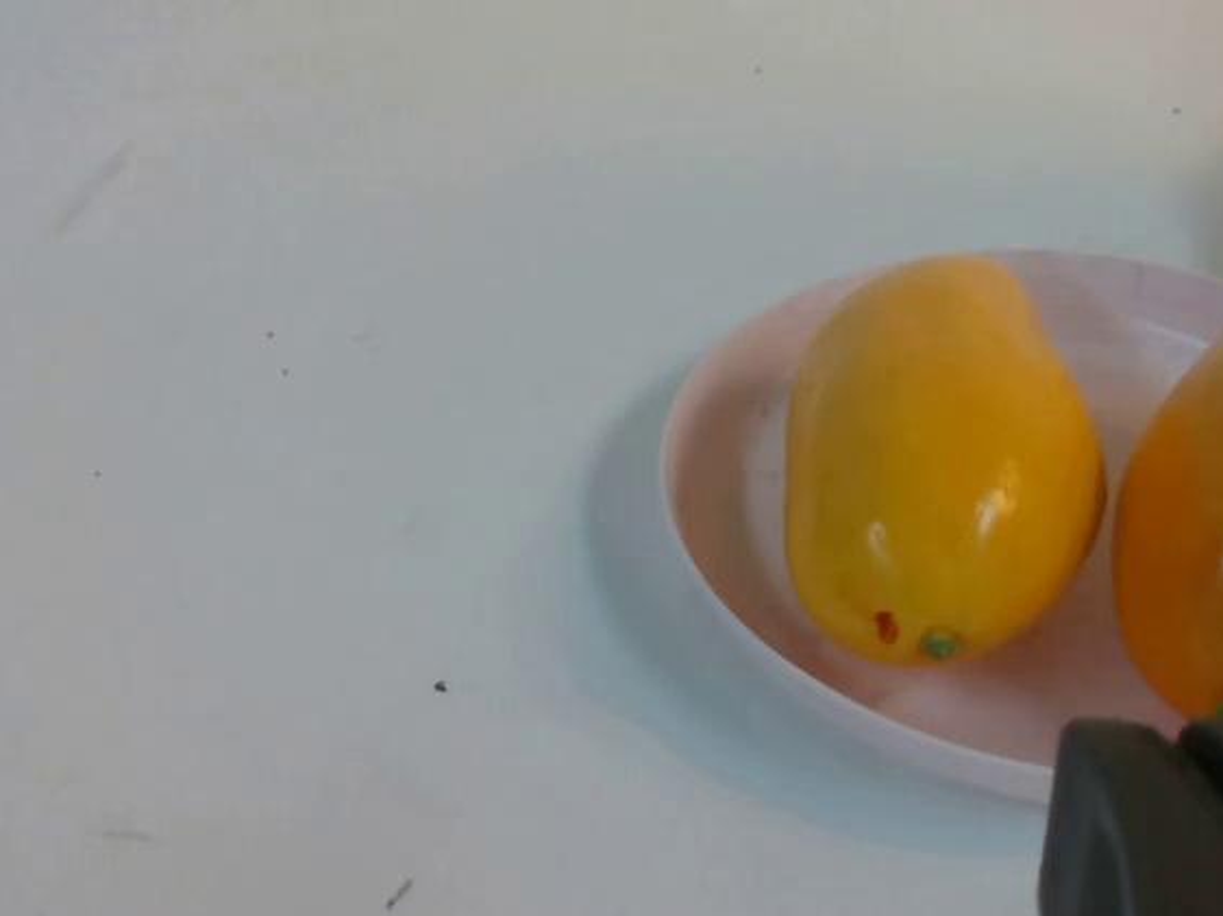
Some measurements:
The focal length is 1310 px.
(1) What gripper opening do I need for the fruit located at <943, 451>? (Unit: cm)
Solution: Best guess: 6.1 cm.
